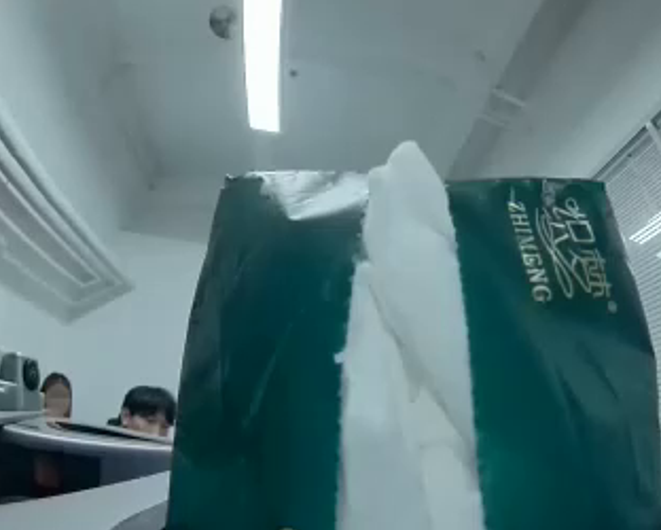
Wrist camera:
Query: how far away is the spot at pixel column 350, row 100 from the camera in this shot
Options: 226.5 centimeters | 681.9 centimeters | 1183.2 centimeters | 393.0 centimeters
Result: 226.5 centimeters
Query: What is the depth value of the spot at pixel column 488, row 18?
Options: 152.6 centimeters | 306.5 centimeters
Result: 152.6 centimeters
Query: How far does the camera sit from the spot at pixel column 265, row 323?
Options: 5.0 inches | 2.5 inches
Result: 2.5 inches
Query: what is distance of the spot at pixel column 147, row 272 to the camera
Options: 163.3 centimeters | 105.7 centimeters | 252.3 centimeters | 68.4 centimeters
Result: 252.3 centimeters
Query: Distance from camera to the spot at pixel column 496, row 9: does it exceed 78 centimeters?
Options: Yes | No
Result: Yes
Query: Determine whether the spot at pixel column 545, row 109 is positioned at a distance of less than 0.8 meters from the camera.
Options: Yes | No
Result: No
